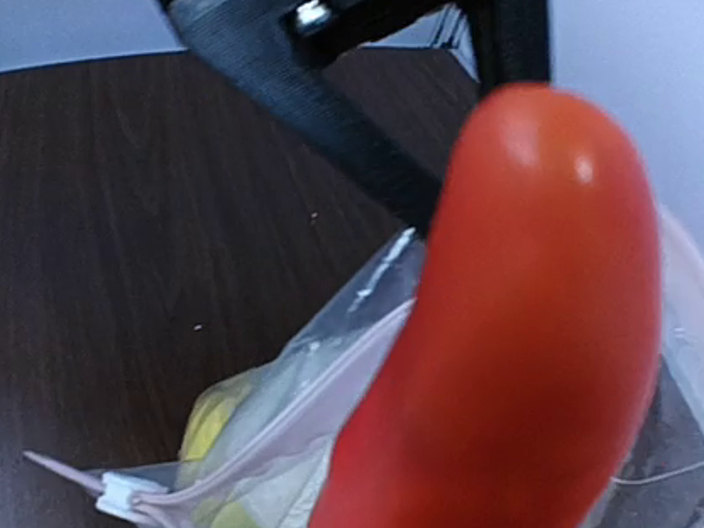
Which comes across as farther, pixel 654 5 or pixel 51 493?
pixel 654 5

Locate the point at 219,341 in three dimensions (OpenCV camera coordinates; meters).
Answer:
(-0.097, 0.056, 0.411)

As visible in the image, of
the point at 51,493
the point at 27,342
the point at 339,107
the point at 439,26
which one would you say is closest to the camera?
the point at 339,107

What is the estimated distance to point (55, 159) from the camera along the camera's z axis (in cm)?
48.0

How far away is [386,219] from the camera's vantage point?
1.729 ft

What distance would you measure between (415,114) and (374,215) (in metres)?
0.181

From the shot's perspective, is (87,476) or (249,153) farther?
(249,153)

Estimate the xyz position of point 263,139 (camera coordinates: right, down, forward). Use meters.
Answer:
(-0.088, -0.123, 0.556)

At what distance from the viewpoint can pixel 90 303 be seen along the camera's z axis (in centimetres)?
40.2

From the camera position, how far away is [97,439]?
0.343 metres

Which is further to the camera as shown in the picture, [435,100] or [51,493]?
[435,100]

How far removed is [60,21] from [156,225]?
33.1cm

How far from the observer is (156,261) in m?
0.440

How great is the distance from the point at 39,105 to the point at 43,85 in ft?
0.124

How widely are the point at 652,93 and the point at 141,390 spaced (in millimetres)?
541

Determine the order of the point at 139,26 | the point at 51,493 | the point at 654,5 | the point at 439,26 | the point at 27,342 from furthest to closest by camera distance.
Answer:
the point at 439,26 → the point at 139,26 → the point at 654,5 → the point at 27,342 → the point at 51,493

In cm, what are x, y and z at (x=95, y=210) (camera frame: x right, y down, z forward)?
(-21.8, -4.7, 45.5)

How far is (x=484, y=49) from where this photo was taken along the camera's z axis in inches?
3.79

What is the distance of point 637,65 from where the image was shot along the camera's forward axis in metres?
0.528

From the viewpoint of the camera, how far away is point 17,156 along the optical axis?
47.1 centimetres

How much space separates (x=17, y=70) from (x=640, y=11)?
2.214 ft

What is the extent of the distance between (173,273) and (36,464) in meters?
0.181

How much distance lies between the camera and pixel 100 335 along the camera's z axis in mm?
389
